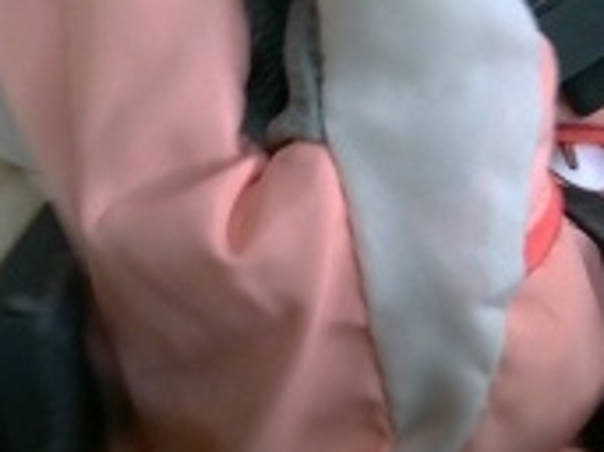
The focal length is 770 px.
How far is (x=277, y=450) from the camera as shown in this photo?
0.225 ft

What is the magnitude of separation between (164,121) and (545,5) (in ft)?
0.153

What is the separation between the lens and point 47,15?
0.260ft

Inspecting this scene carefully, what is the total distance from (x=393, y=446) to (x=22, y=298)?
3.6 cm

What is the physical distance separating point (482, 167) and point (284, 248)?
18 millimetres

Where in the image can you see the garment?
[220, 301]

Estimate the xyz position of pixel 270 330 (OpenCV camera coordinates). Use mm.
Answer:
(-3, 9, 65)

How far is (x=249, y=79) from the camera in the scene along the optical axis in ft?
0.233

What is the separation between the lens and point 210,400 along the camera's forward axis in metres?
0.071

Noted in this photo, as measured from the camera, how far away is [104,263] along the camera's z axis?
71mm

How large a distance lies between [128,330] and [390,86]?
0.033 metres

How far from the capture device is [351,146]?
0.064 metres

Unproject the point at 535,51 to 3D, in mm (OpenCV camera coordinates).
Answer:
(19, -14, 64)

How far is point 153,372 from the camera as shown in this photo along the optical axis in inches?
2.89

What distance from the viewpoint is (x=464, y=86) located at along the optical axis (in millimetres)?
62
